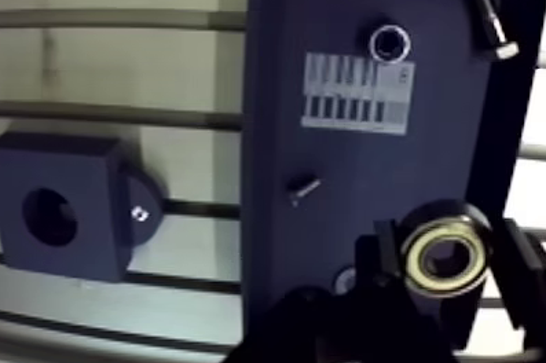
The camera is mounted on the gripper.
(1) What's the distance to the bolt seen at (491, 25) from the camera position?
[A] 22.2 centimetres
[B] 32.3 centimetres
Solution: A
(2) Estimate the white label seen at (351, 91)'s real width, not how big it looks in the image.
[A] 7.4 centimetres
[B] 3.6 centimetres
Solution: B
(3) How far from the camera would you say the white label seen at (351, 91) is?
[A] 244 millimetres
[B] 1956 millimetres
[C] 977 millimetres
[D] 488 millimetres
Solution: A
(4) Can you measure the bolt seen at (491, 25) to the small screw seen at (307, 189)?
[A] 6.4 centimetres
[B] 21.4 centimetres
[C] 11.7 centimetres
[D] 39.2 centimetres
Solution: C
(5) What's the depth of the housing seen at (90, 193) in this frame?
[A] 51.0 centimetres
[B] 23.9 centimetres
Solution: B
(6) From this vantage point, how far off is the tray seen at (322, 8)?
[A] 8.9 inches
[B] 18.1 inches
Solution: A
